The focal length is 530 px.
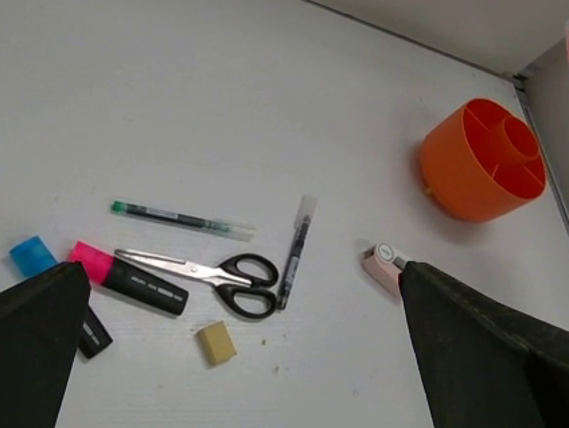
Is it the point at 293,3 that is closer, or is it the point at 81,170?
the point at 81,170

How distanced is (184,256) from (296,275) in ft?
0.39

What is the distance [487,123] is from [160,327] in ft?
1.63

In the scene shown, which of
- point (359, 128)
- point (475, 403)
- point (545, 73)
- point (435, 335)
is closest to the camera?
point (475, 403)

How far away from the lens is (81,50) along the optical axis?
0.52 meters

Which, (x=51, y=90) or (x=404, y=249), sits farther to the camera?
(x=404, y=249)

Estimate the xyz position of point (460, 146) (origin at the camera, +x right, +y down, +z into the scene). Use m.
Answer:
(0.210, -0.081, 0.635)

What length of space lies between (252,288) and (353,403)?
0.15 metres

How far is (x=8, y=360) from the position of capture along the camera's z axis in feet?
0.34

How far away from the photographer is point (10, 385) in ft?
0.34

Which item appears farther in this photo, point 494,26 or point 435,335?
point 494,26

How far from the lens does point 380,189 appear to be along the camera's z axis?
0.66 metres

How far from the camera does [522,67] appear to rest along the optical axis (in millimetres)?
983

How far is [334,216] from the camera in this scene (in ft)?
1.97

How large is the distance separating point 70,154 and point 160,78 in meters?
0.14

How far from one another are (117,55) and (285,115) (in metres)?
0.20

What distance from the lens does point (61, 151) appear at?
46.2 cm

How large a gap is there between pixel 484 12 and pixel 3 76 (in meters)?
0.72

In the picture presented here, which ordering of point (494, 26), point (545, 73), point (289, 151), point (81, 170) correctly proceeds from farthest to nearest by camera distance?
point (545, 73)
point (494, 26)
point (289, 151)
point (81, 170)

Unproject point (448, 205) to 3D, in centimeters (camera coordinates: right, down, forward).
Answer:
(20.9, -1.1, 67.7)

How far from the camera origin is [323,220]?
588mm

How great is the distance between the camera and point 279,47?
678mm

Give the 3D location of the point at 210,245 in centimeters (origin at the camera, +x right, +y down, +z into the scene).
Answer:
(-7.1, 3.0, 50.0)
